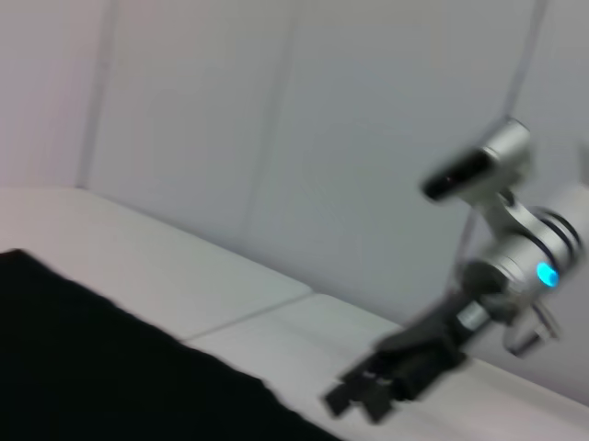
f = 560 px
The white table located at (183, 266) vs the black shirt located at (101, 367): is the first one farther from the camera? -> yes
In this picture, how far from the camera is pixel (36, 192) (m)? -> 1.073 metres
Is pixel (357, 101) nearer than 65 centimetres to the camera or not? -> no
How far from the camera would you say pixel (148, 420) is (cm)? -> 47.0 centimetres
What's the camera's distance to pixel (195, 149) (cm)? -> 109.5 centimetres
